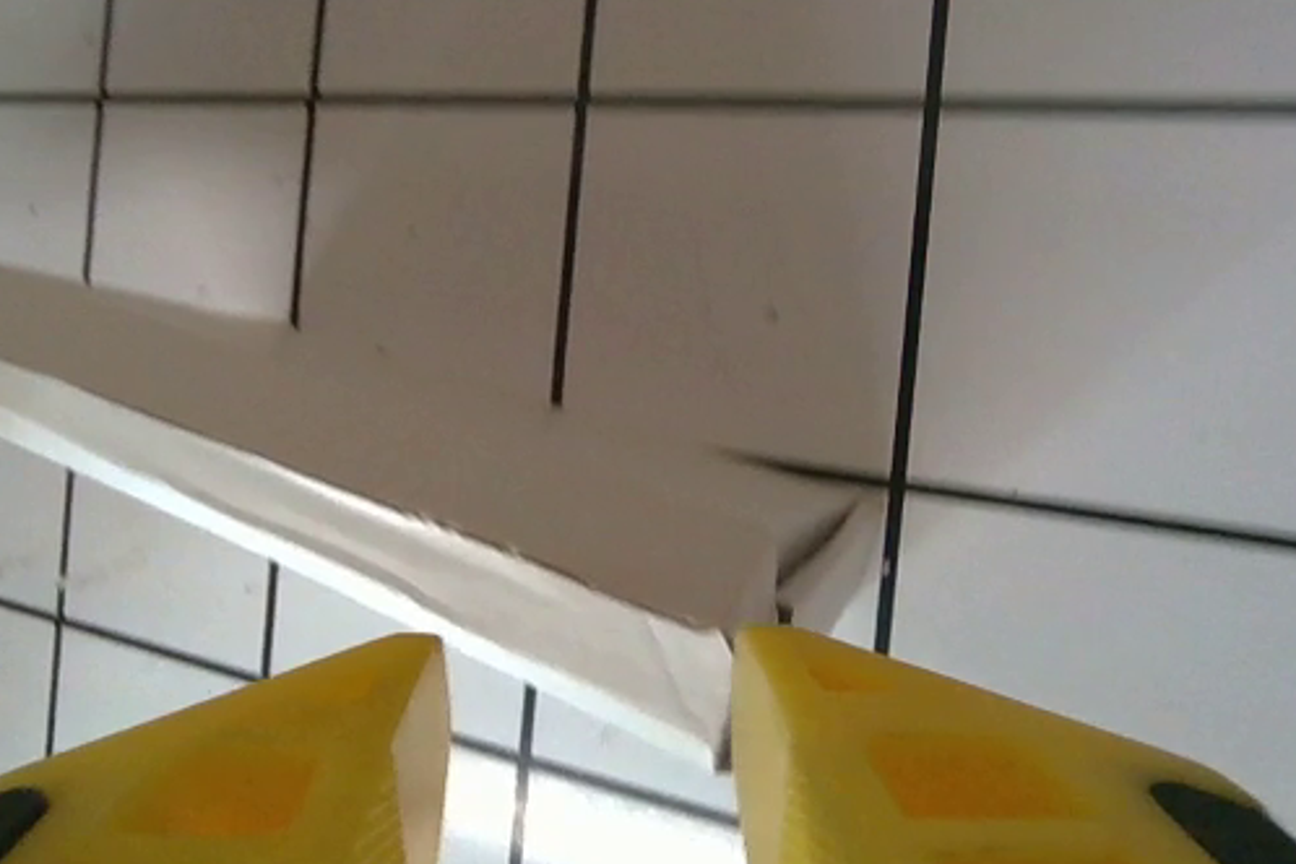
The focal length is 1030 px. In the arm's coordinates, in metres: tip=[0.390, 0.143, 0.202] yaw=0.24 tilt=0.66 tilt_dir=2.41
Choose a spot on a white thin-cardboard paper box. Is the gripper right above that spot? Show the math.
White thin-cardboard paper box: pixel (597, 560)
Where the gripper would land: (746, 570)
Offset right in the picture ≈ -0.022 m
Offset up in the picture ≈ 0.000 m
Picture right, in the arm's axes = (cos(yaw), sin(yaw)) = (cos(0.24), sin(0.24)) = (0.971, 0.238)
Picture up, in the arm's axes = (-sin(yaw), cos(yaw)) = (-0.238, 0.971)
Move = offset right * picture right + offset up * picture up = -0.022 * (0.971, 0.238) + 0.000 * (-0.238, 0.971) = (-0.021, -0.005) m
New position = tip + move = (0.390, 0.143) + (-0.021, -0.005) = (0.369, 0.138) m
Distance to move = sqrt((-0.021)^2 + (-0.005)^2) = 0.022 m
Lined up (within 0.02 m)? 0.022 >= 0.02, so no
